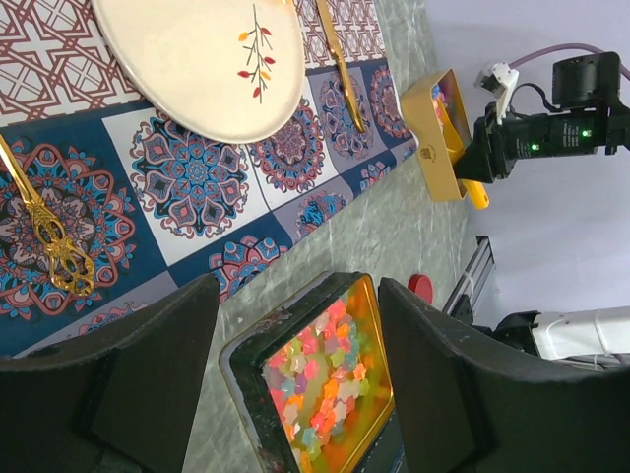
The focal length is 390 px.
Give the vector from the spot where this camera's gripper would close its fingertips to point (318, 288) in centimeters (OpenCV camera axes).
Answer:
(1.1, 3.3, 24.8)

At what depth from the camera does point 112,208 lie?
0.265 meters

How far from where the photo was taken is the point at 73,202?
0.810ft

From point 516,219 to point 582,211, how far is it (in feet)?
0.387

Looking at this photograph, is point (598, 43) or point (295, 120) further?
point (598, 43)

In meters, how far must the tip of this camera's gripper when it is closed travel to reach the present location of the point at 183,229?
0.185

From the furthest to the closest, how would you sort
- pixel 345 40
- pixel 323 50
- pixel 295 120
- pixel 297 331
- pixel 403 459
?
pixel 403 459, pixel 345 40, pixel 323 50, pixel 295 120, pixel 297 331

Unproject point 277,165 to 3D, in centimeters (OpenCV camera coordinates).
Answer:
(-3.6, -7.4, 38.5)

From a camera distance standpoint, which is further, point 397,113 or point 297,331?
point 397,113

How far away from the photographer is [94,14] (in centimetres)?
25.3

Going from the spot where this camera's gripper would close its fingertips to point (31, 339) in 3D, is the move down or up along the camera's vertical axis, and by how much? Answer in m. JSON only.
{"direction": "down", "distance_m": 0.042}

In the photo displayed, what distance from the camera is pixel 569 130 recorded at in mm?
485

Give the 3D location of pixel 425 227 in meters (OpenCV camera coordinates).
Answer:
(0.185, -0.020, 0.637)

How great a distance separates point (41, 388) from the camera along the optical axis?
0.055 m

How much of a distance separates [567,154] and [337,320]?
1.233ft

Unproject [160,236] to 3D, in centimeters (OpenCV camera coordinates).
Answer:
(-11.6, -0.2, 29.1)

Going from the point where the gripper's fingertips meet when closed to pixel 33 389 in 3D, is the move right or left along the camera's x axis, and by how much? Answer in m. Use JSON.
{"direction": "left", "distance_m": 0.033}

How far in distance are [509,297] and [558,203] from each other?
0.272 meters

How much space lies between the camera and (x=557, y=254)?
2.622 feet

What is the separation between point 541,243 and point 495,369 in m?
0.870

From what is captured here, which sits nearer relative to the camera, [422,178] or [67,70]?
[67,70]

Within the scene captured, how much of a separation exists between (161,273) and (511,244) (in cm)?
78.4

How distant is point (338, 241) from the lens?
45.8 centimetres

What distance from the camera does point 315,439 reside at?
1.323 ft

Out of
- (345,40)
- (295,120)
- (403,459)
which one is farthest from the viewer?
(403,459)

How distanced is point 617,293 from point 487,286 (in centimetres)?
24.2

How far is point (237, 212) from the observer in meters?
0.346
